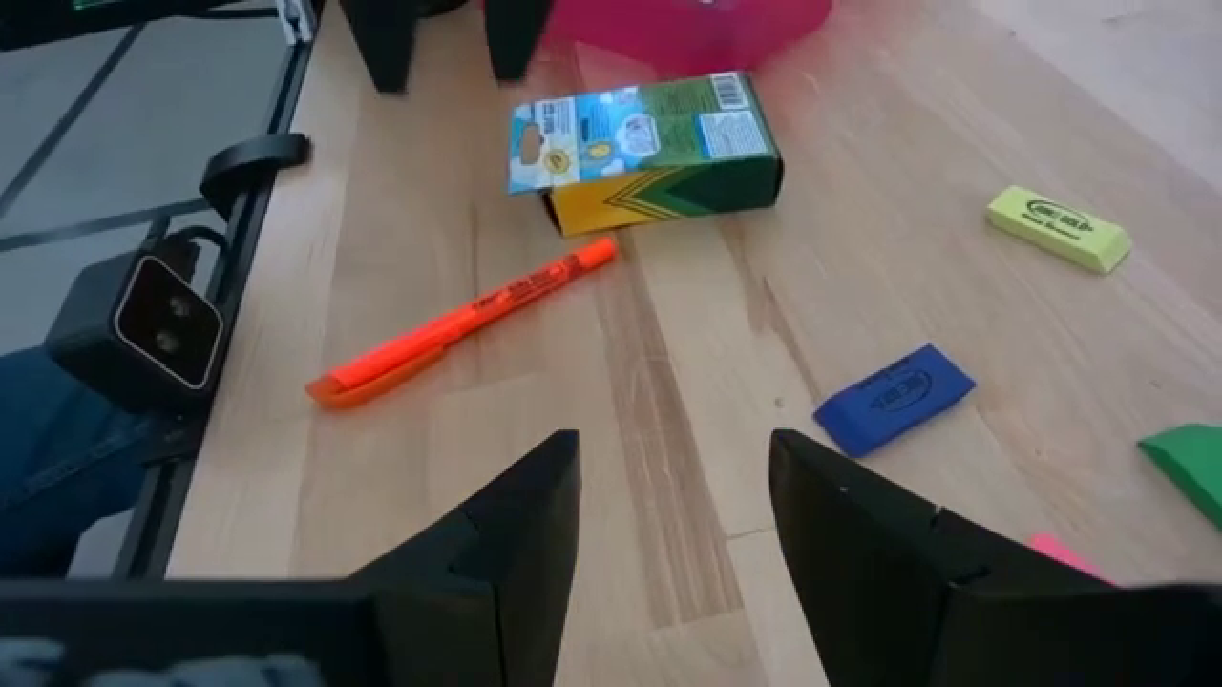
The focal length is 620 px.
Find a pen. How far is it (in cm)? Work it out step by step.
Pixel: (461, 325)
Edge pixels: (315, 402), (617, 251)
Apparent span = sqrt((617 - 315)^2 + (402 - 251)^2) = 338 px
Real span: about 13.5 cm
Distance = focal length * real span / apparent span = 620 * 13.5 / 338 = 24.8 cm
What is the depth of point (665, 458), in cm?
20.9
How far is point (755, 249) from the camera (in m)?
0.263
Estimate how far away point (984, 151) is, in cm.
28.2
